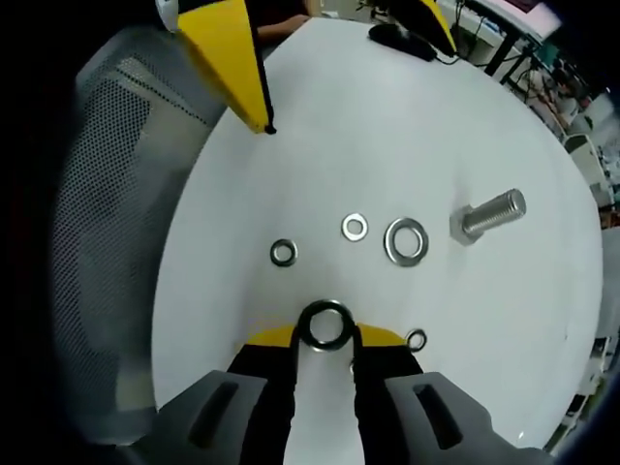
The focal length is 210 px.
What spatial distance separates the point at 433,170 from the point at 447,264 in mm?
81

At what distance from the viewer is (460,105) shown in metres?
0.17

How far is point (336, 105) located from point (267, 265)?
15.6cm

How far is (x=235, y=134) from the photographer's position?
0.16 metres

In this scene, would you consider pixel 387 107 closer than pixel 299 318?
No

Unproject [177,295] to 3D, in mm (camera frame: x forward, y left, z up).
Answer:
(135, 114, -48)

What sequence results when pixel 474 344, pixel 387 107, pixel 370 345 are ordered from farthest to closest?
pixel 387 107, pixel 474 344, pixel 370 345

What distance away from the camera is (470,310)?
12.9 cm

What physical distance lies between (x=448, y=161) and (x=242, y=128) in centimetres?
19.2

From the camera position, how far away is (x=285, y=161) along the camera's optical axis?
0.15 meters

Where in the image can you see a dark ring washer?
[327, 306]

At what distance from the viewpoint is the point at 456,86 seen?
18.2 cm

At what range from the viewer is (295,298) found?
135 millimetres

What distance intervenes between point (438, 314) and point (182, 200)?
23.0 centimetres

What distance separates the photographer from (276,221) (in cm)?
14.5

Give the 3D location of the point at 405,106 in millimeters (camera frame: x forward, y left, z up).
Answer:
(167, -91, 135)

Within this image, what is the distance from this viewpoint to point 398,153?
0.508 feet

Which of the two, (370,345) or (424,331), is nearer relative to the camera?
(370,345)
